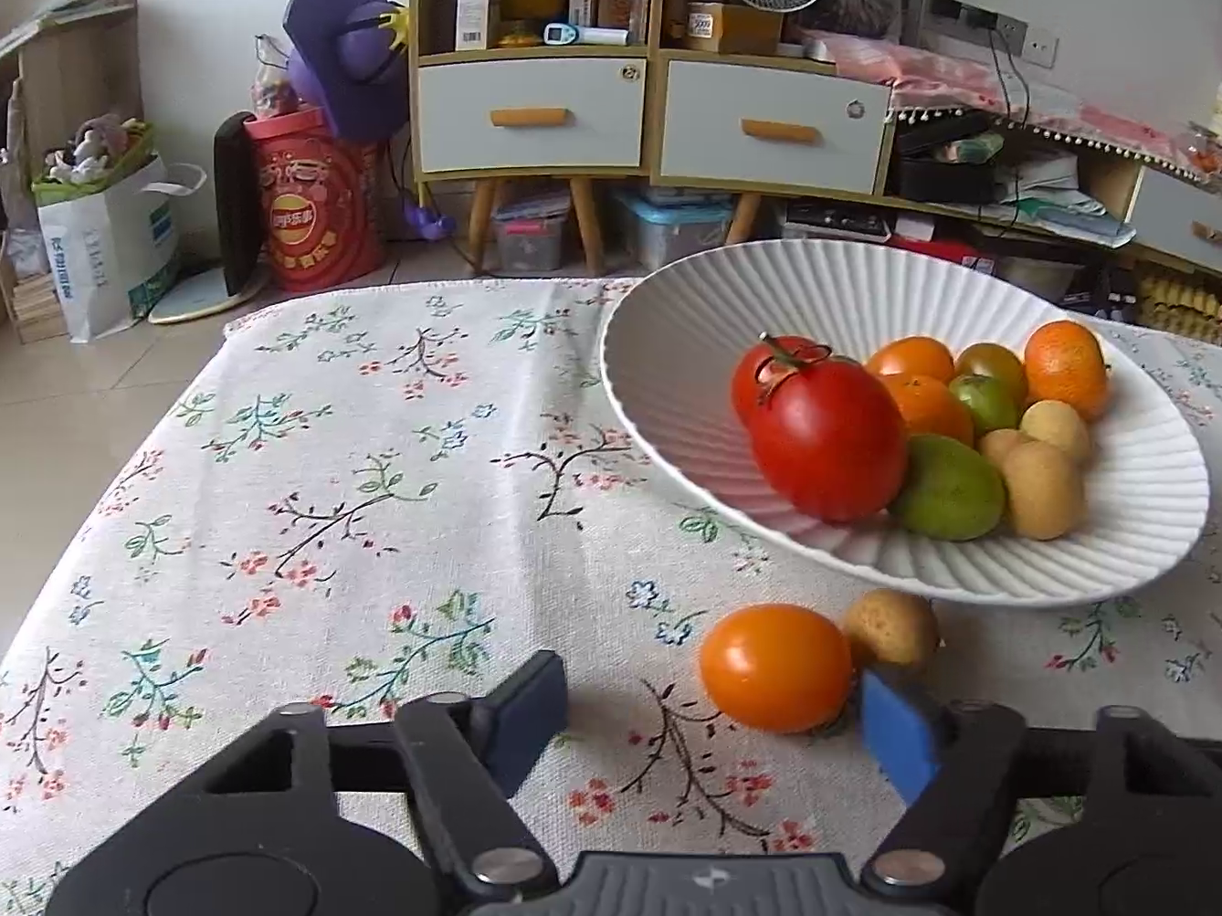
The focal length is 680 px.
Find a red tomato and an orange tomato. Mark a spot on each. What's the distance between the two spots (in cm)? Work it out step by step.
Red tomato: pixel (829, 436), depth ~ 15.2 cm
Orange tomato: pixel (774, 663), depth ~ 14.2 cm
Difference across the image ~ 5.1 cm
Depth difference = 15.2 - 14.2 = 1.0 cm
Distance = sqrt(difference across the image**2 + depth difference**2) = sqrt(5.1**2 + 1.0**2) = 5.2 cm
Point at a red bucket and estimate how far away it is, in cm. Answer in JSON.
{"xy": [317, 185], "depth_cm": 92.8}
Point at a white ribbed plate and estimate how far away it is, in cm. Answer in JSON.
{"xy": [677, 338], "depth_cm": 22.7}
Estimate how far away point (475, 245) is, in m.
1.059
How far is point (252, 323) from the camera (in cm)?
29.3
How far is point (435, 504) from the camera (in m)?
0.202
